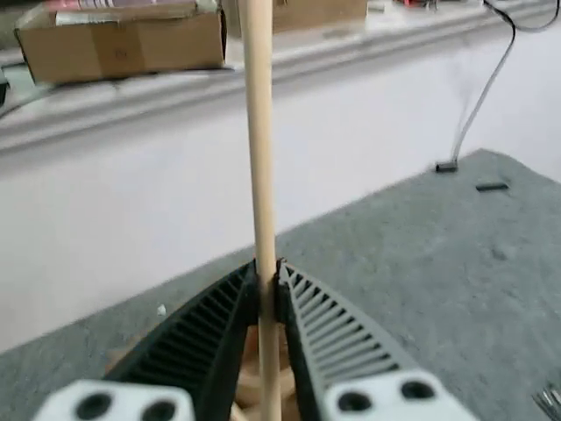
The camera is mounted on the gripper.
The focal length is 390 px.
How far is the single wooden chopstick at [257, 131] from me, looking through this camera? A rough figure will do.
I'd estimate 11 cm.
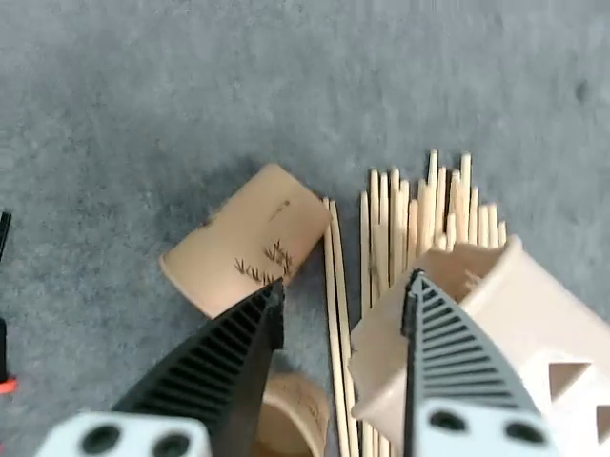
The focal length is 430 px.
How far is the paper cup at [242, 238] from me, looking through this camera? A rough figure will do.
I'd estimate 23 cm.
